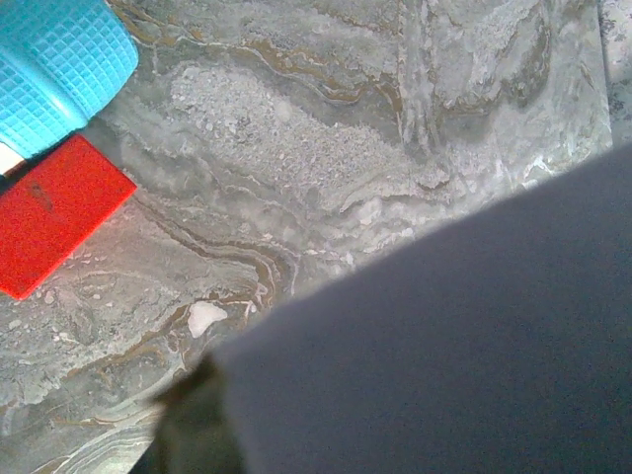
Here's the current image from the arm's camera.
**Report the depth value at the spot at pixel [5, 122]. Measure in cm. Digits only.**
12.6

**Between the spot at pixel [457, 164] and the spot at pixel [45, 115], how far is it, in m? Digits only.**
0.293

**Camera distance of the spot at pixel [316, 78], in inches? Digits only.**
9.6

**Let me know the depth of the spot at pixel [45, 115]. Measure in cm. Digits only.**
13.2

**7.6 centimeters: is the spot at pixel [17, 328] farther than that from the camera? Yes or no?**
yes

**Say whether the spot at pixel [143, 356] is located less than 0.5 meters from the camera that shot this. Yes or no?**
yes

